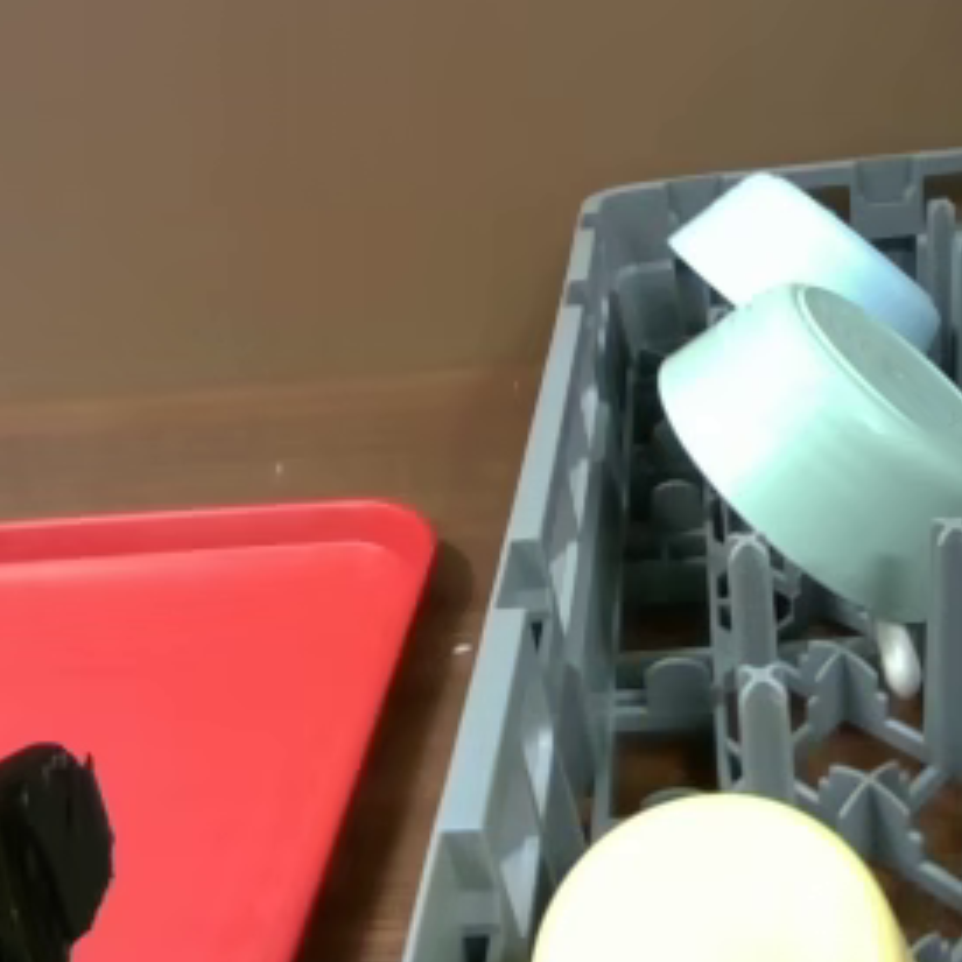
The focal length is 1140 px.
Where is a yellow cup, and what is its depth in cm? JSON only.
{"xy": [715, 911], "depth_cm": 17.9}
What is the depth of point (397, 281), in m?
0.62
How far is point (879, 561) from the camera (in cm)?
31.8
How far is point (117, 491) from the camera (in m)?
0.56
